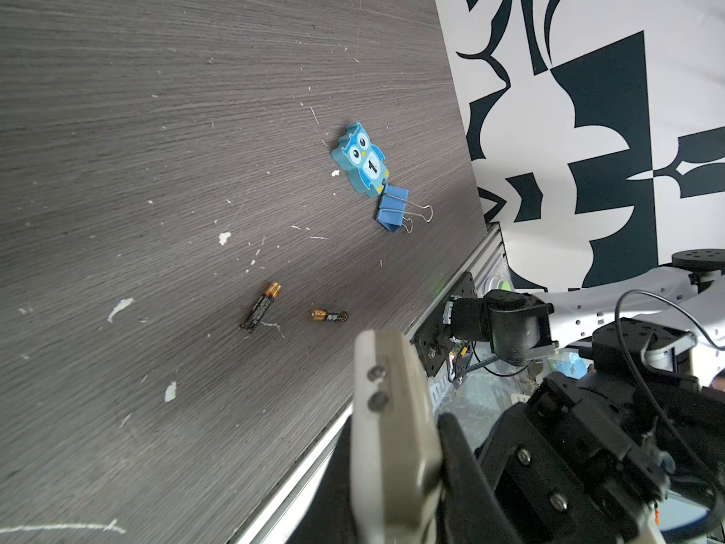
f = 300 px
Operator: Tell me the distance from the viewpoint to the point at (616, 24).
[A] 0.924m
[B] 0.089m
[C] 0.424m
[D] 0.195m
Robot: C
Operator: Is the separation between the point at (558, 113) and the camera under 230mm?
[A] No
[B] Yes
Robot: A
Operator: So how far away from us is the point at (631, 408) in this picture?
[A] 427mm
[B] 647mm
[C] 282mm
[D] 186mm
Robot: D
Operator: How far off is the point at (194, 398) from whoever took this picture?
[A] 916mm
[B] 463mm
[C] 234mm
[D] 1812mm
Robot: C
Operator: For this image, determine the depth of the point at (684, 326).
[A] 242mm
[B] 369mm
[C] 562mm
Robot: A
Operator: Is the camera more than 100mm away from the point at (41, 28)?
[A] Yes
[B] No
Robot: A
